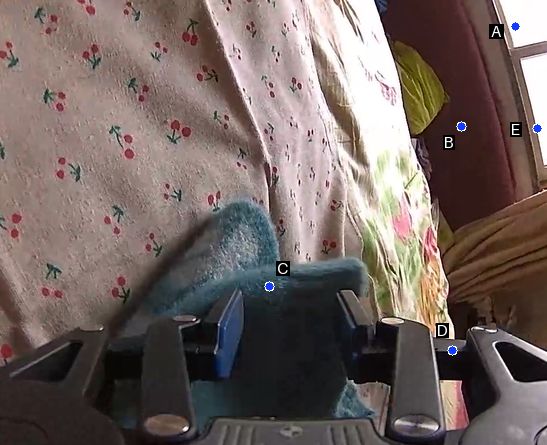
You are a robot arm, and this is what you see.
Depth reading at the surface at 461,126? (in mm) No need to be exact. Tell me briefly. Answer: 1817 mm.
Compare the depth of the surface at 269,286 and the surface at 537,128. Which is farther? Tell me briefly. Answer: The surface at 537,128 is farther.
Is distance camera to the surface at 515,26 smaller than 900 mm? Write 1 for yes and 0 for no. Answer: 0
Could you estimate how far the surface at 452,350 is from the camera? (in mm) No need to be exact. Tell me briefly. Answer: 96 mm from the camera.
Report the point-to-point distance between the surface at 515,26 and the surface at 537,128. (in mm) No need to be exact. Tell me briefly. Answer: Close to 562 mm.
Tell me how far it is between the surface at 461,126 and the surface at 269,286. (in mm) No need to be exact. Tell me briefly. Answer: 1933 mm
